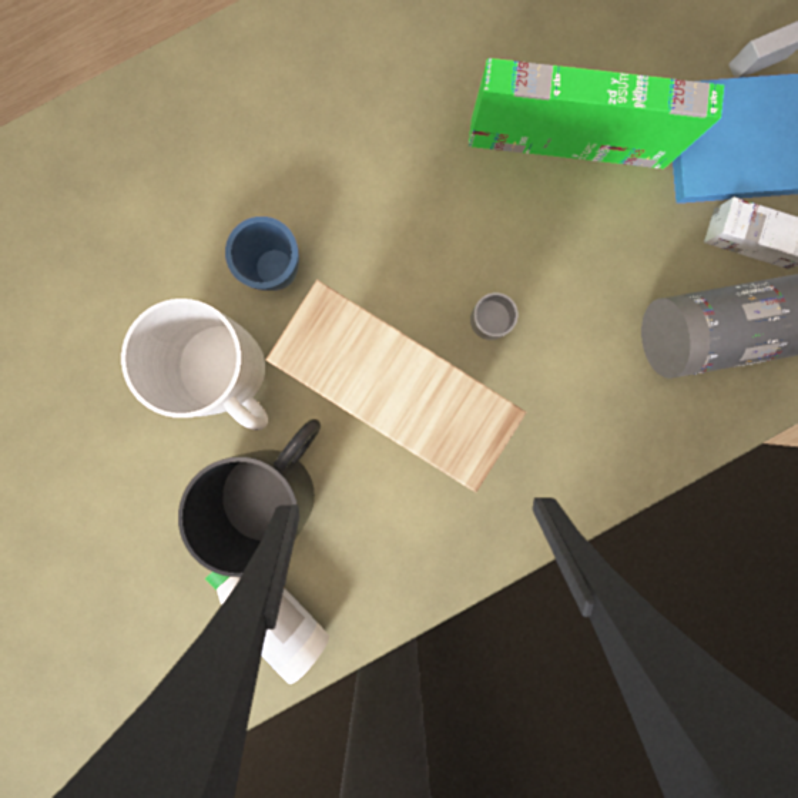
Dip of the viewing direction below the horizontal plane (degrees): 89
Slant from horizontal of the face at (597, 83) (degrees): 0
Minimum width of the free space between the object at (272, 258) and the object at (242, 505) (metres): 0.108
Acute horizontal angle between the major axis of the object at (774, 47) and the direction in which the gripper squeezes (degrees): 22
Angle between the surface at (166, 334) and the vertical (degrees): 3
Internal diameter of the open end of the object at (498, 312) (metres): 0.033
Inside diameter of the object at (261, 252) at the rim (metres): 0.047
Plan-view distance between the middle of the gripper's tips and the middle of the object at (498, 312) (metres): 0.129
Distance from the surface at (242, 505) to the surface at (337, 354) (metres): 0.230
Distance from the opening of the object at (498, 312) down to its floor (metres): 0.020
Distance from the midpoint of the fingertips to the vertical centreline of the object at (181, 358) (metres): 0.166
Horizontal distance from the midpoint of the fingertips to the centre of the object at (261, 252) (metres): 0.184
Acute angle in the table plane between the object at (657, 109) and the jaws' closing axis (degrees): 7
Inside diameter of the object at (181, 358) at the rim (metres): 0.078
